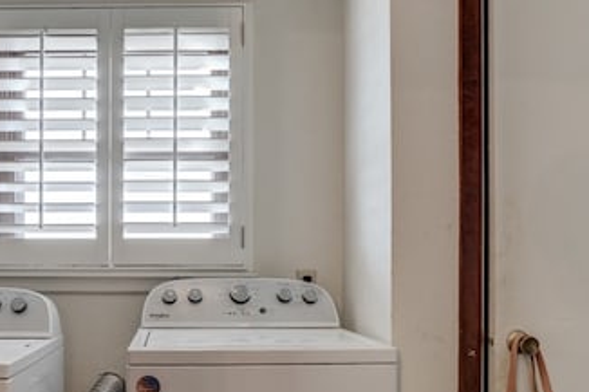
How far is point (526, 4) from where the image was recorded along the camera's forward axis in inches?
69.2

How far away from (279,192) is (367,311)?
0.62 metres

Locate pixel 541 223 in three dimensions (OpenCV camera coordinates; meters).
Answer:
(0.64, 0.08, 1.71)

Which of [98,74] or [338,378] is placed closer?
[338,378]

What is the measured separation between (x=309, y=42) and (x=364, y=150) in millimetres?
588

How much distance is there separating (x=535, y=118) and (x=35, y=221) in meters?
1.66

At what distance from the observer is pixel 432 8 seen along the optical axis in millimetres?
1750

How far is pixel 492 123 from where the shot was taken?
1.73m

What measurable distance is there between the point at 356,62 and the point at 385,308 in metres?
0.89

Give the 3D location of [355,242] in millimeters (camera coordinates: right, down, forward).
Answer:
(201, 166, 2134)

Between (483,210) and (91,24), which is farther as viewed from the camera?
(91,24)

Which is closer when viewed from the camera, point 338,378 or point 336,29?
point 338,378

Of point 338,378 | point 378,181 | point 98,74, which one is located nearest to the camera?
point 338,378

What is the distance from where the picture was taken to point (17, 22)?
2.22 meters

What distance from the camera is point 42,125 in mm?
2162

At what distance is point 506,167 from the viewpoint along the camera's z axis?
1.72 m

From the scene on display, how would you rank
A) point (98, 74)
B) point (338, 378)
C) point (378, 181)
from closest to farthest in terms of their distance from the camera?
point (338, 378) < point (378, 181) < point (98, 74)

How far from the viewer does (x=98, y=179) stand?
2.18 m

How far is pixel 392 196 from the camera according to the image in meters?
1.70

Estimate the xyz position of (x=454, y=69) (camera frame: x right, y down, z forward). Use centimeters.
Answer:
(42, -33, 174)

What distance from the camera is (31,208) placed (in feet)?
6.99

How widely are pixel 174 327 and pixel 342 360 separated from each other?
0.69 meters

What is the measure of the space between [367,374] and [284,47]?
1.33m
